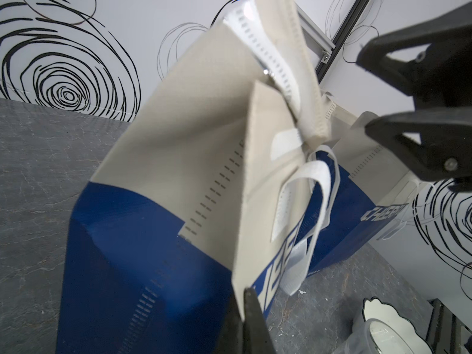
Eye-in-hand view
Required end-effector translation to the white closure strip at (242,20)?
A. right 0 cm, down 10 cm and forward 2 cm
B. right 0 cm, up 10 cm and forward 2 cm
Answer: B. right 0 cm, up 10 cm and forward 2 cm
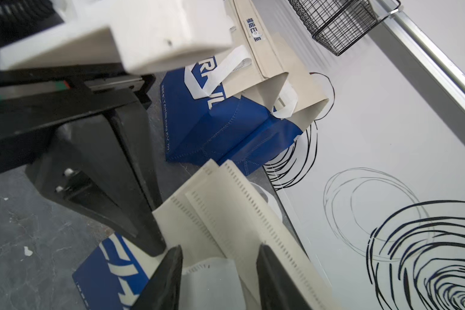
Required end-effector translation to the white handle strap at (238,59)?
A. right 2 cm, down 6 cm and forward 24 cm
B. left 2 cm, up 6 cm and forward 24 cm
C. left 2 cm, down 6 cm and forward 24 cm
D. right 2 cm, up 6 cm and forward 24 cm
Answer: D. right 2 cm, up 6 cm and forward 24 cm
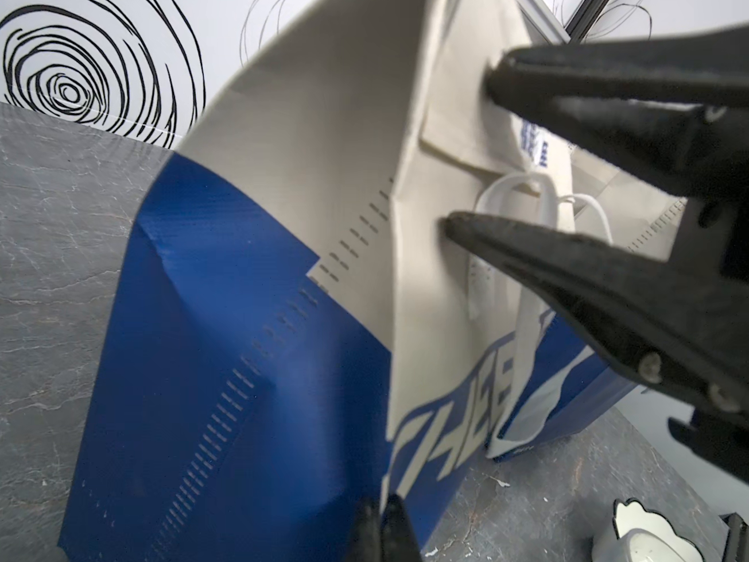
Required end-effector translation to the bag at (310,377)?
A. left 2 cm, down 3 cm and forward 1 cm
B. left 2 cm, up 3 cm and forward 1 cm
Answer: B. left 2 cm, up 3 cm and forward 1 cm
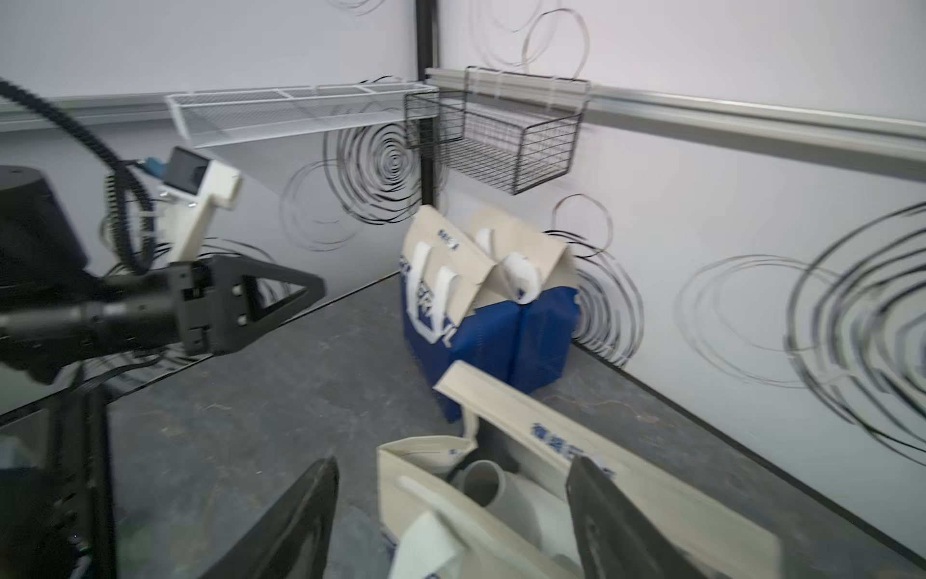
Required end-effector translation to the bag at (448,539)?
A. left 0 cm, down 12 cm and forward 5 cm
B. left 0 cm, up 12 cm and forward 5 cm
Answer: A. left 0 cm, down 12 cm and forward 5 cm
